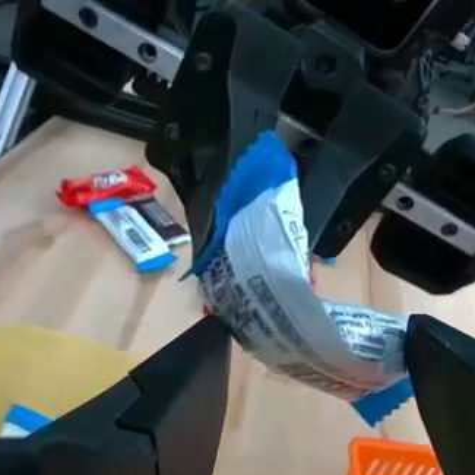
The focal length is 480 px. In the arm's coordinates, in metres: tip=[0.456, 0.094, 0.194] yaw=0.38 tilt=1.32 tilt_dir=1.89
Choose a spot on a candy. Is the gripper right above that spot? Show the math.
Candy: at (282, 293)
Spot straight below the gripper: (333, 342)
Gap right in the picture: about -0.017 m
Gap up in the picture: about -0.007 m (measured parallel to the ground, though from here the point appears above the landing spot)
Picture right, in the arm's axes = (cos(yaw), sin(yaw)) = (cos(0.38), sin(0.38)) = (0.929, 0.371)
Picture up, in the arm's axes = (-sin(yaw), cos(yaw)) = (-0.371, 0.929)
Move = gap right * picture right + gap up * picture up = -0.017 * (0.929, 0.371) + (-0.007) * (-0.371, 0.929) = (-0.013, -0.013) m
Target = tip + move = (0.456, 0.094) + (-0.013, -0.013) = (0.443, 0.081) m
Distance to move = sqrt((-0.013)^2 + (-0.013)^2) = 0.018 m
Lined up (within 0.02 m)? 0.018 < 0.02, so yes
